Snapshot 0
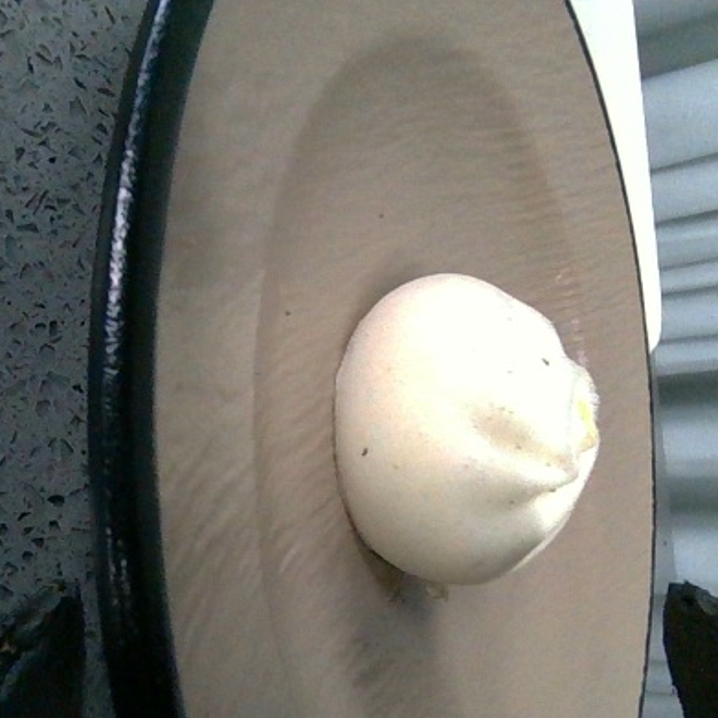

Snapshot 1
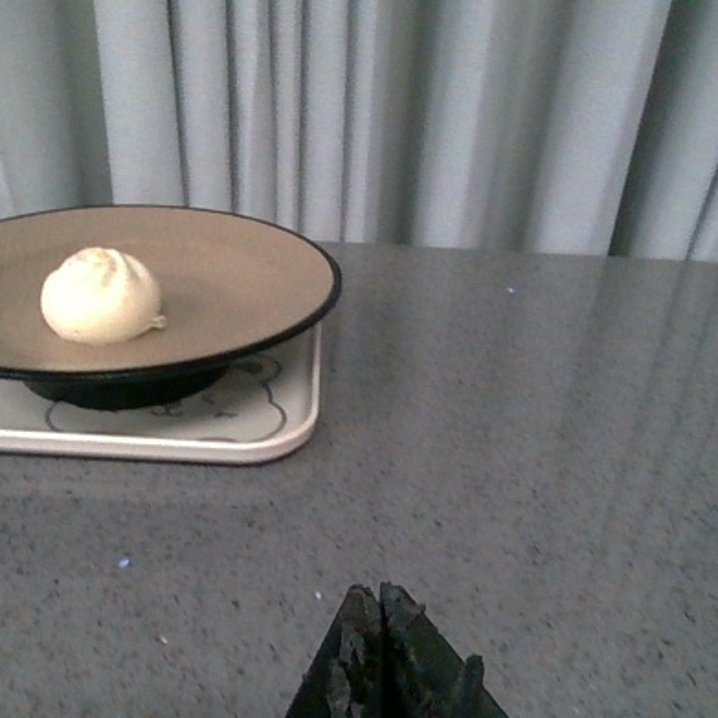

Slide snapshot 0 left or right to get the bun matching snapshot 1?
left
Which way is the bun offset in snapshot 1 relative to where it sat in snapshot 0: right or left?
left
